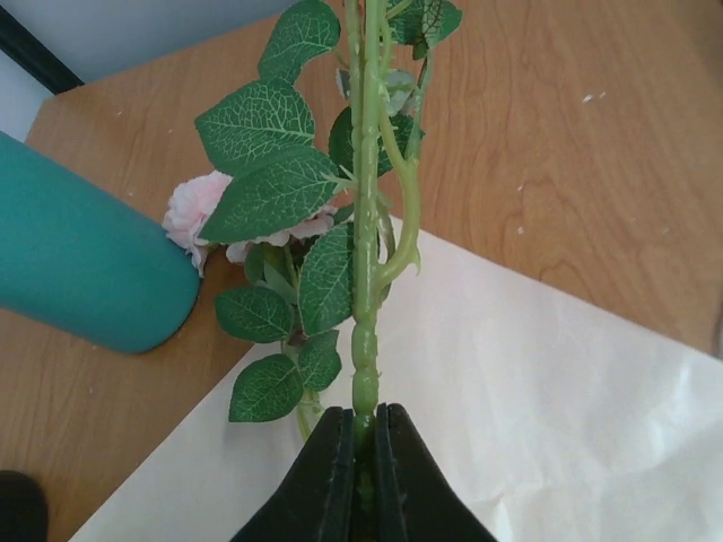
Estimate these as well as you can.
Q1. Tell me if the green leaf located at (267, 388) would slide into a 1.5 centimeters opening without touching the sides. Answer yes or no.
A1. no

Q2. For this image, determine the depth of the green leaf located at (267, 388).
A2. 0.217 meters

